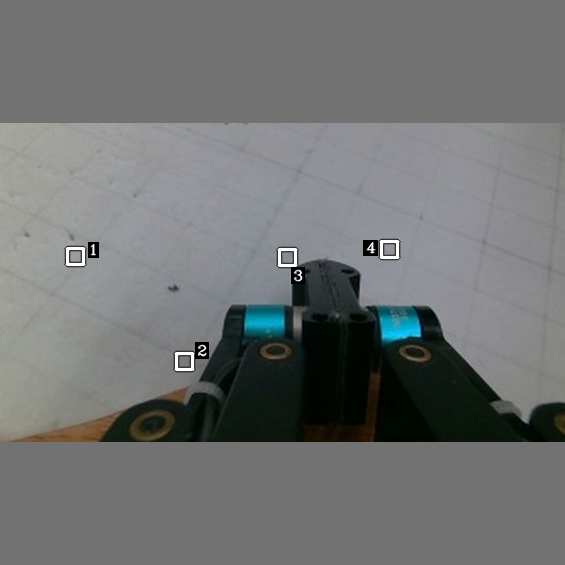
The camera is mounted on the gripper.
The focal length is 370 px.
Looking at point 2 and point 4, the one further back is point 4.
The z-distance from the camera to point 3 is 0.122 meters.
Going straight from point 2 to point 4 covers 0.076 meters.
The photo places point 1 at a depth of 0.117 meters.
